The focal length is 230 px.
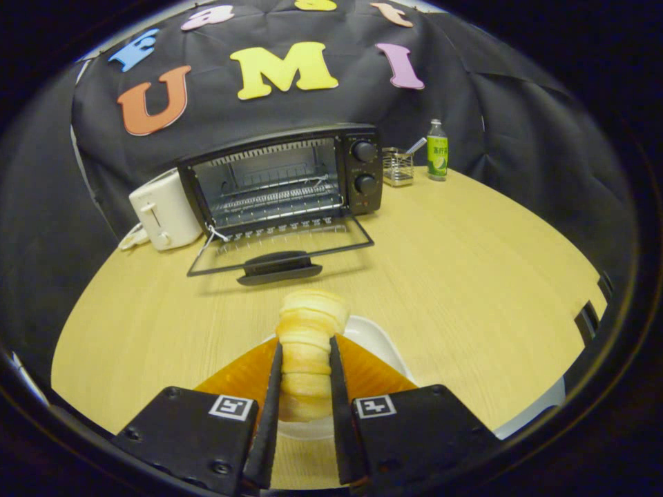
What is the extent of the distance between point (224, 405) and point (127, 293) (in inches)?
16.53

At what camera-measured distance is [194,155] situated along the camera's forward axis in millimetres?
279

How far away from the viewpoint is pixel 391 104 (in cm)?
65.1

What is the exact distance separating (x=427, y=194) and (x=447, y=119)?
1.988 feet

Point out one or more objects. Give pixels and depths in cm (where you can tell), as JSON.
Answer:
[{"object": "white plate", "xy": [380, 342], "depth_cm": 20.5}, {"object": "table", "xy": [467, 262], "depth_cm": 29.0}, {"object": "pale ridged bread roll", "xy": [308, 331]}]

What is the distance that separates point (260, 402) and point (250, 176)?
1.854ft

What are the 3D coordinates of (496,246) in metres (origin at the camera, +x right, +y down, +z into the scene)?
(0.283, -0.007, 0.309)

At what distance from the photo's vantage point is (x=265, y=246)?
1.220ft

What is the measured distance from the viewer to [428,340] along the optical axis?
0.665 ft

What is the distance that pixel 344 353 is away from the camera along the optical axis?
11.8 centimetres

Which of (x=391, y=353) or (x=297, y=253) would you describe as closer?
(x=391, y=353)

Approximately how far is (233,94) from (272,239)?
0.621 meters

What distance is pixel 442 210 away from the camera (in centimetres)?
42.6

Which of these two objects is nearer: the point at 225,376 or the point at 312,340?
the point at 225,376

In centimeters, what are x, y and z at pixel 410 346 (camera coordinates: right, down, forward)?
(8.4, 11.2, 20.1)

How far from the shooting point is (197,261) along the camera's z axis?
13.91 inches

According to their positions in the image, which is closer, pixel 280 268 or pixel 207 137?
pixel 280 268

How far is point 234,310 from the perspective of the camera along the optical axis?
0.260 meters
